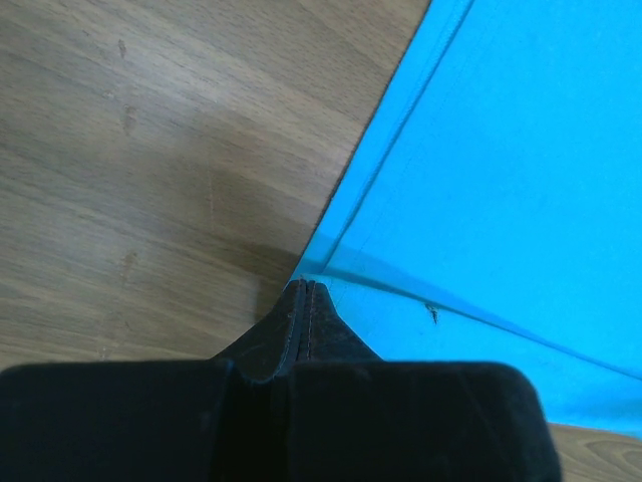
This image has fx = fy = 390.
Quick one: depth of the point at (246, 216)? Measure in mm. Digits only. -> 175
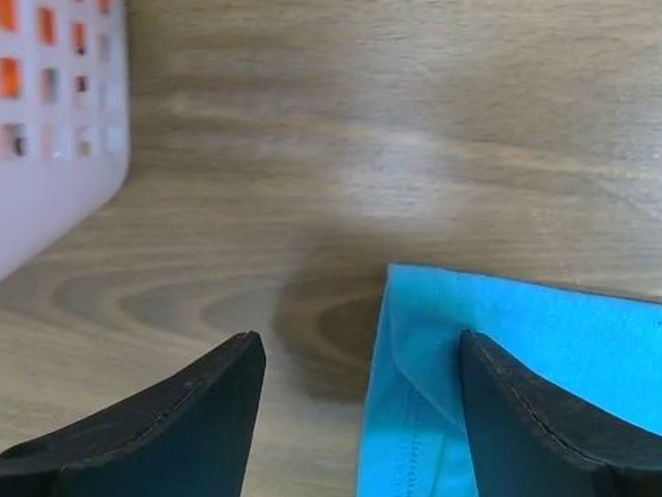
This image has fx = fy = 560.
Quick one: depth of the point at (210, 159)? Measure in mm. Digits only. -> 159
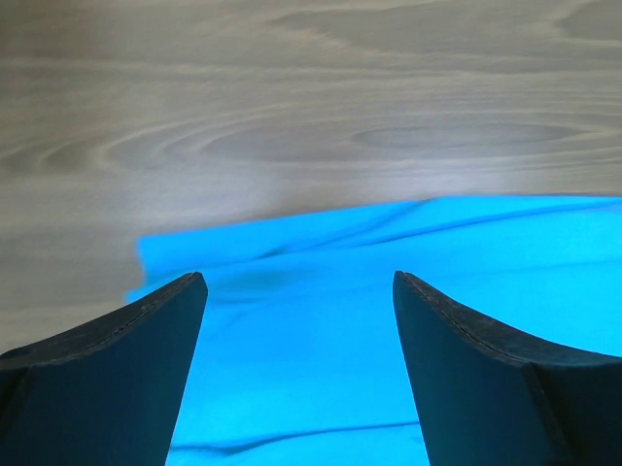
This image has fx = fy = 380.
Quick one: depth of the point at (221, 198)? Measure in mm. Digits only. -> 237
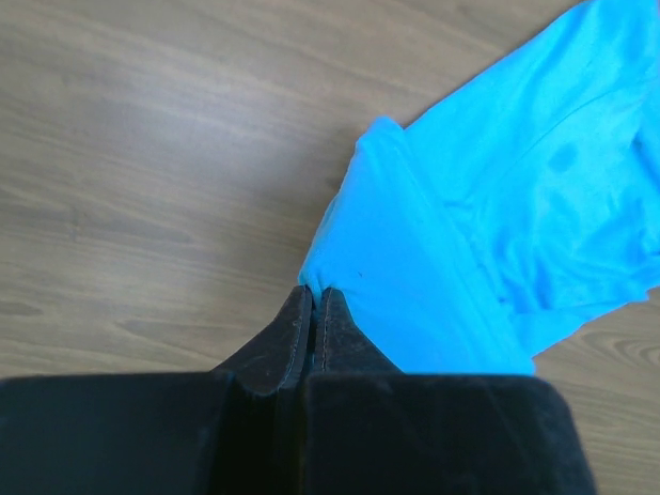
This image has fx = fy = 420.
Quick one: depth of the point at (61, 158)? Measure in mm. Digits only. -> 274
